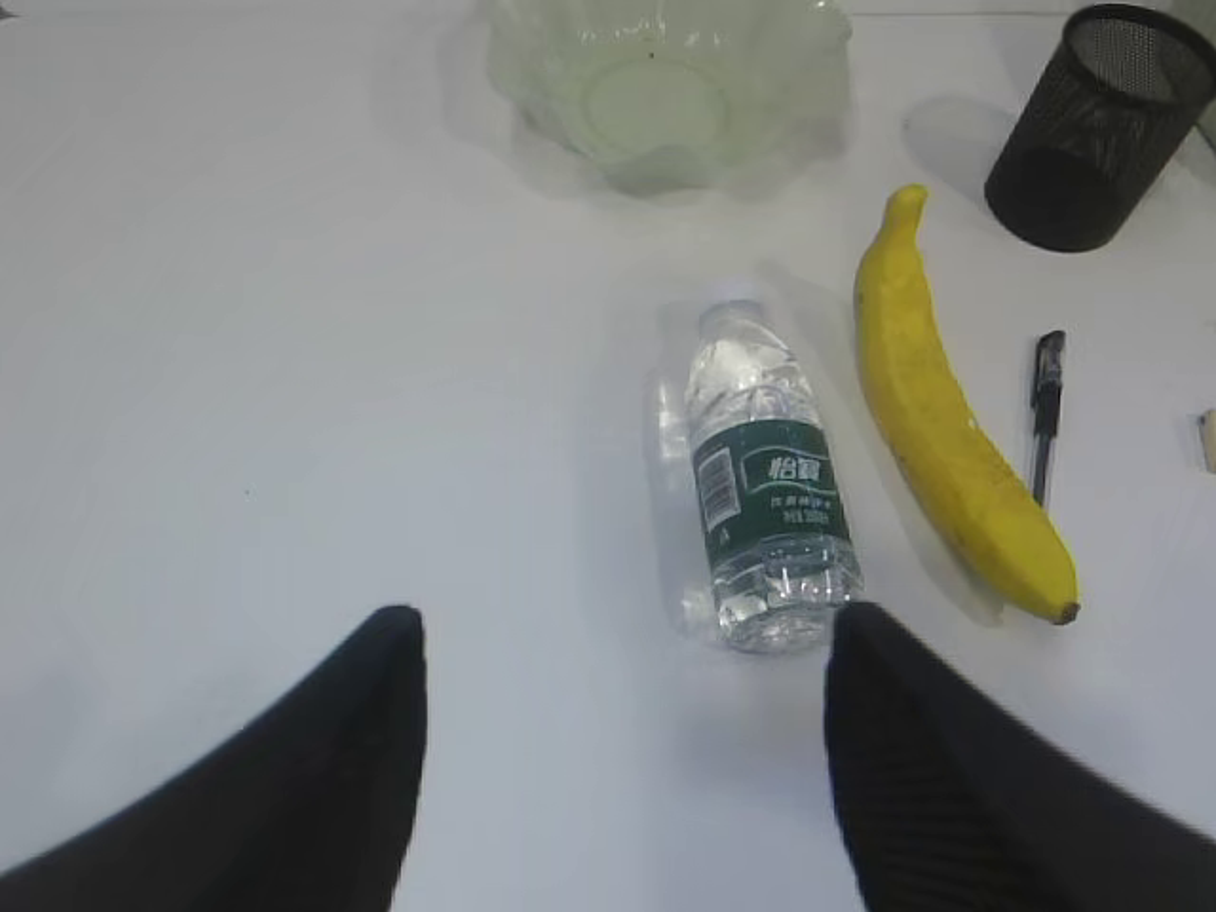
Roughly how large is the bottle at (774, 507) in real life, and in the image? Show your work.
Physical size ≈ 16.3 cm
Opposite edges: (741, 300), (798, 651)
Apparent size = √((798 − 741)² + (651 − 300)²) = 356 px
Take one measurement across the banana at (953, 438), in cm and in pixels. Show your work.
Physical size ≈ 17.6 cm
Opposite edges: (874, 239), (1019, 605)
Apparent size = √((1019 − 874)² + (605 − 239)²) = 394 px
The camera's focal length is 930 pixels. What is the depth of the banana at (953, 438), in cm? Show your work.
Depth = focal length × physical size ÷ apparent size = 930 × 17.6 ÷ 394 = 41.5 cm
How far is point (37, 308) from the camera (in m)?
0.47
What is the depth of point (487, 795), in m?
0.36
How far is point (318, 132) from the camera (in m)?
0.55
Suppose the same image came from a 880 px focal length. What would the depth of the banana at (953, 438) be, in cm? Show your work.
Depth = focal length × physical size ÷ apparent size = 880 × 17.6 ÷ 394 = 39.3 cm
